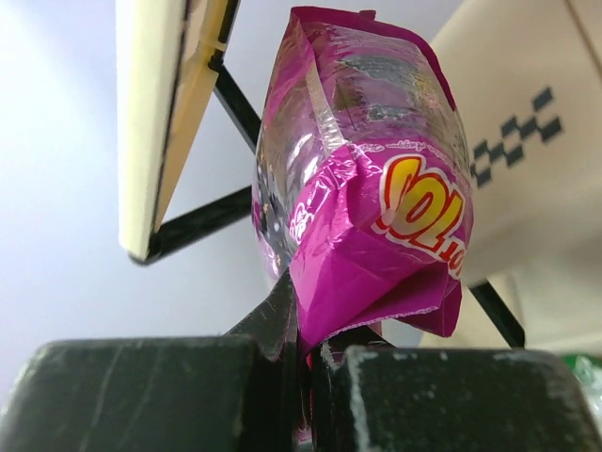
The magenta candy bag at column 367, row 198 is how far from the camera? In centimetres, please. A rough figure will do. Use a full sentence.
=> The camera depth at the magenta candy bag at column 367, row 198 is 8 cm.
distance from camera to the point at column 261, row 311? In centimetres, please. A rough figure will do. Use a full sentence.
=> Seen from the camera, the point at column 261, row 311 lies at a depth of 10 cm.
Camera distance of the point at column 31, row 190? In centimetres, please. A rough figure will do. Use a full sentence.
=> Along the camera's viewing axis, the point at column 31, row 190 is 47 cm out.
